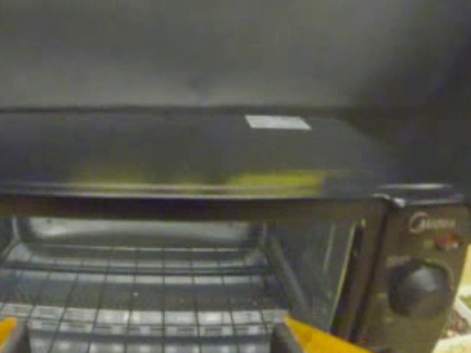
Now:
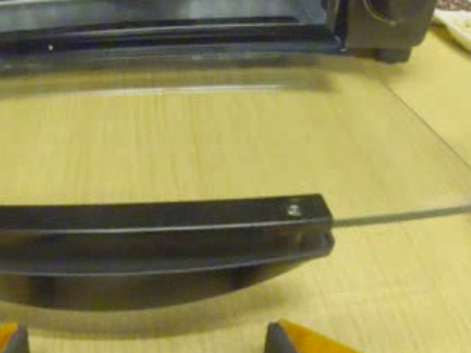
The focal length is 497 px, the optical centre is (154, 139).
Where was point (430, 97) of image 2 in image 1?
out of view
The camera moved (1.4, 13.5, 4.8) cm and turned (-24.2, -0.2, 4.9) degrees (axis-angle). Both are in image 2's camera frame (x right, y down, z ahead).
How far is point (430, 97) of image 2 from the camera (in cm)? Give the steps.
In image 1: out of view, so can't triangulate
Depth by eye ≈ 26.5 cm
